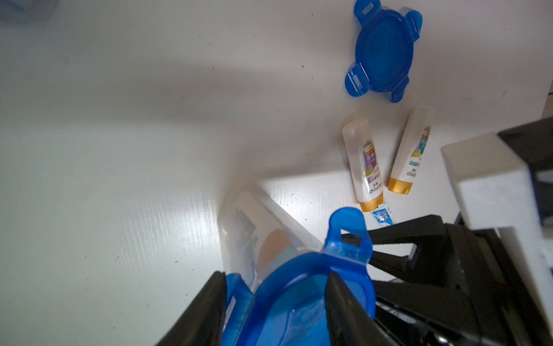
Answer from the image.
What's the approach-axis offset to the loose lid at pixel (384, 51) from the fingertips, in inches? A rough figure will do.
8 inches.
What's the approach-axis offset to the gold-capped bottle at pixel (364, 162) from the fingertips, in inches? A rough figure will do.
6 inches.
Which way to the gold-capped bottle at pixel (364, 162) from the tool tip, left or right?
Right.
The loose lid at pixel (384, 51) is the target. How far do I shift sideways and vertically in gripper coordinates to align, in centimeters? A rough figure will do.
13 centimeters right; 11 centimeters up.
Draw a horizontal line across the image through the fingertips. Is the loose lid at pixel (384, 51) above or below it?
Above.
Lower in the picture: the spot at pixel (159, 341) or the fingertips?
The spot at pixel (159, 341).
